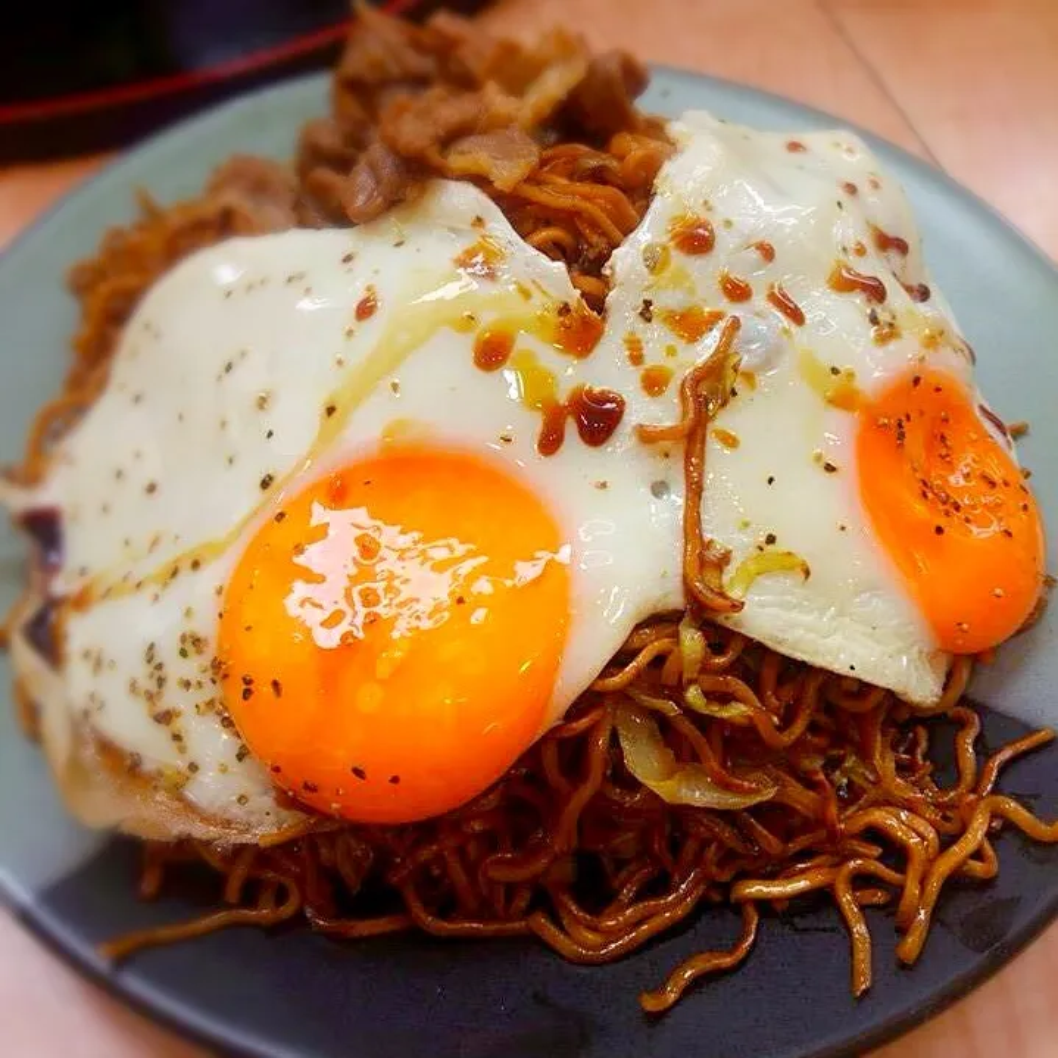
**Question:** For this image, determine the depth of the sliced onion located at <671, 771>.
**Answer:** 20.3cm.

**Question:** If I'm looking through this camera, how far away is the egg white located at <409, 373>?
**Answer:** 20.1cm from the camera.

**Question:** Quick one: depth of the egg yolk located at <396, 634>?
**Answer:** Roughly 19.1cm from the viewpoint.

